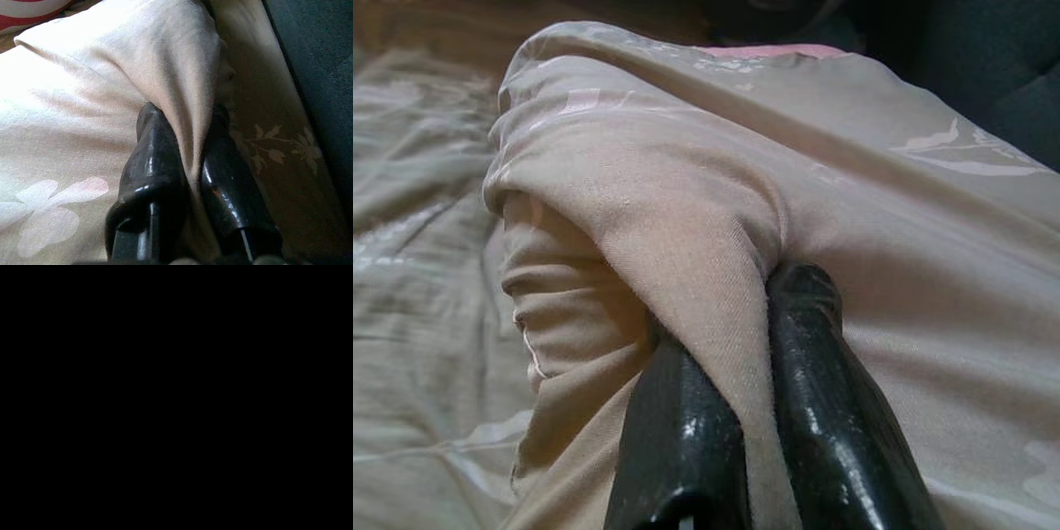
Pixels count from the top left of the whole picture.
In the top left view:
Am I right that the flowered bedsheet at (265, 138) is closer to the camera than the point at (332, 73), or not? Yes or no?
No

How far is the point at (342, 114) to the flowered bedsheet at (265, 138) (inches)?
Close to 4.5 in.

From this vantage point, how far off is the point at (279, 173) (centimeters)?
Roughly 30.2 cm.

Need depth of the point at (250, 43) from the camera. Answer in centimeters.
The point at (250, 43) sits about 40.3 cm away.

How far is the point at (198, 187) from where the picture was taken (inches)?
The point at (198, 187) sits about 2.3 in away.

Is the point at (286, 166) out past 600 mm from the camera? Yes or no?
No

